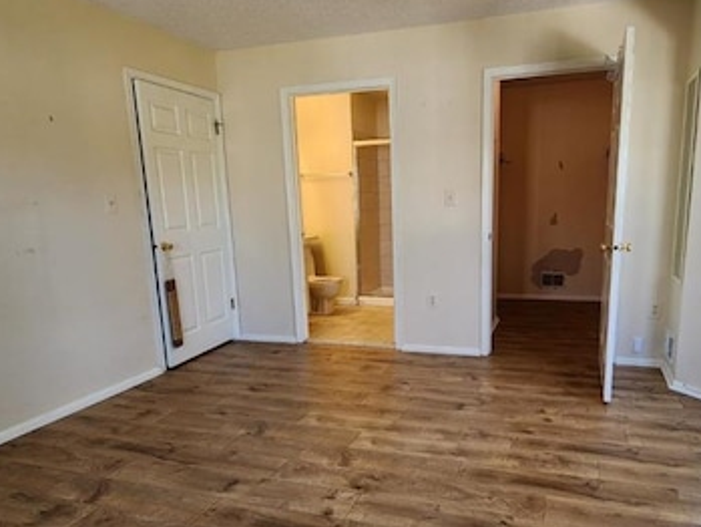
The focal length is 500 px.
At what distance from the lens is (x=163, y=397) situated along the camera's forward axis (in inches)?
132

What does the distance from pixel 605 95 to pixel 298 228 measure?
3.85 metres

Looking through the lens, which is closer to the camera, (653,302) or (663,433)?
(663,433)

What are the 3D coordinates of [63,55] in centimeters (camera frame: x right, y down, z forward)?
(-161, -117, 324)

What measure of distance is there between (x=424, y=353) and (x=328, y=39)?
2.51 metres

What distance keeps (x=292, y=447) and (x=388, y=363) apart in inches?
54.7

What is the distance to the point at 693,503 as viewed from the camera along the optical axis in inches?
69.8

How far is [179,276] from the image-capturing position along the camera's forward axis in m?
4.01

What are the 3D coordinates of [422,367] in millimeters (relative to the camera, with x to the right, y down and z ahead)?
(555, 774, 3612)

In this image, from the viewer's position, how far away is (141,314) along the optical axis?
3.69m

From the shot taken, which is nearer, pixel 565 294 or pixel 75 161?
pixel 75 161

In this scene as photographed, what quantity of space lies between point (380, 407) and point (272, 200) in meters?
2.14

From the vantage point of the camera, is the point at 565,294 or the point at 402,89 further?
the point at 565,294

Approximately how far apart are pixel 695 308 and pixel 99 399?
147 inches

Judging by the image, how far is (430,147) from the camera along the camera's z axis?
378cm

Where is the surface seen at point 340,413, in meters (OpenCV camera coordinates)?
(-0.04, 0.88, 2.90)

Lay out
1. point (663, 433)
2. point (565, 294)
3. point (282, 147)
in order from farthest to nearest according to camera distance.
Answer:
point (565, 294) > point (282, 147) > point (663, 433)

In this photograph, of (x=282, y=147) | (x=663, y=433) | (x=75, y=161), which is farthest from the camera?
(x=282, y=147)

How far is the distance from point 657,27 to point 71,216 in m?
3.81

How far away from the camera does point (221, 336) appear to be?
449 cm

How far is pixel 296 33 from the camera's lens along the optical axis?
12.8 ft

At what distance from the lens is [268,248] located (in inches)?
175

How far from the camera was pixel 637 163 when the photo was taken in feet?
10.7
